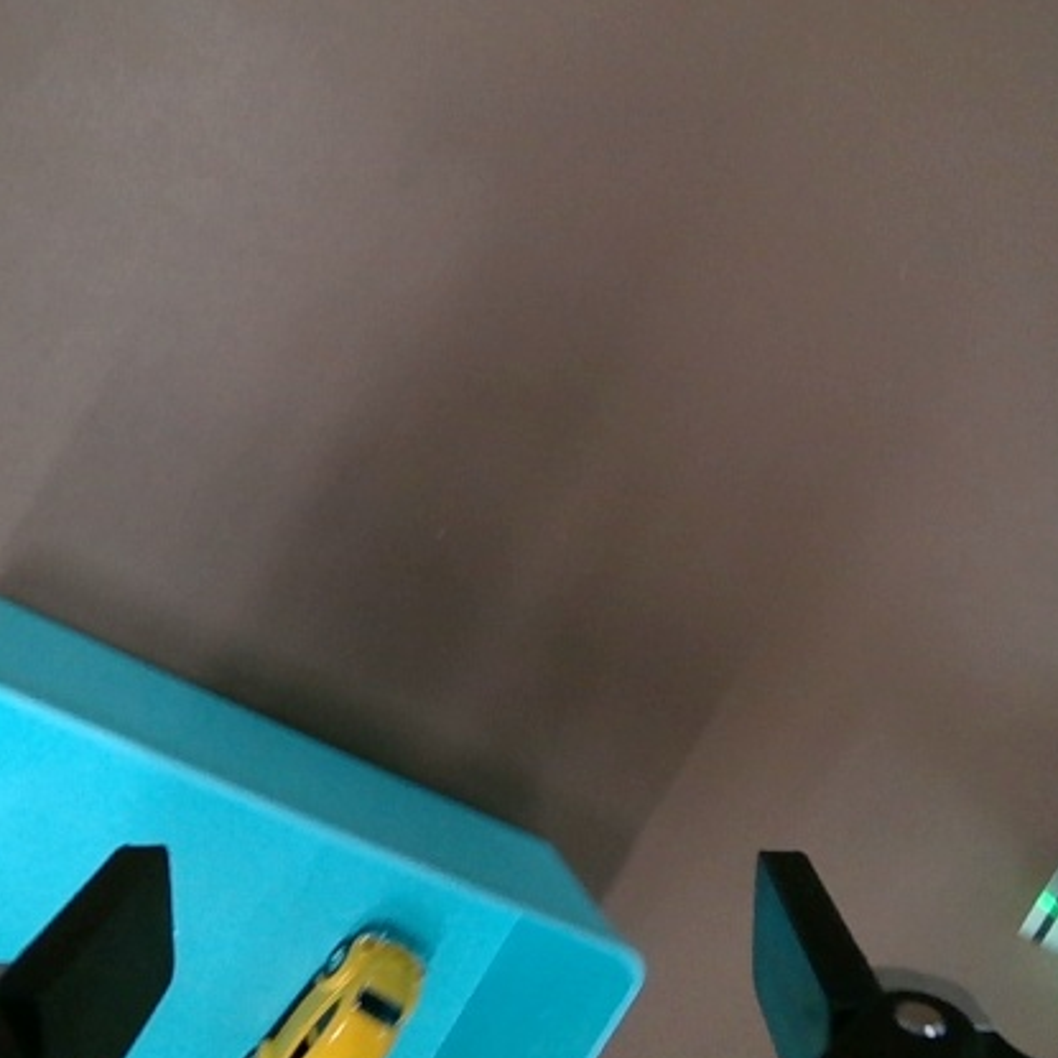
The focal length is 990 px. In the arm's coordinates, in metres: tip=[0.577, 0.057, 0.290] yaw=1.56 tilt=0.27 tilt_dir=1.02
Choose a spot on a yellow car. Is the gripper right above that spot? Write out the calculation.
Yellow car: at (327, 1046)
Going straight down, the gripper lands at: (353, 492)
Gap right in the image ≈ -0.031 m
Gap up in the image ≈ -0.250 m
Image right, in the arm's axes = (cos(yaw), sin(yaw)) = (cos(1.56), sin(1.56)) = (0.011, 1.000)
Image up, in the arm's axes = (-sin(yaw), cos(yaw)) = (-1.000, 0.011)
Move = gap right × image right + gap up × image up = -0.031 × (0.011, 1.000) + (-0.250) × (-1.000, 0.011) = (0.250, -0.034) m
Goal = tip + move = (0.577, 0.057) + (0.250, -0.034) = (0.827, 0.023) m
Distance to move = √(0.250² + (-0.034)²) = 0.252 m
Lined up (within 0.02 m)? 0.252 ≥ 0.02, so no
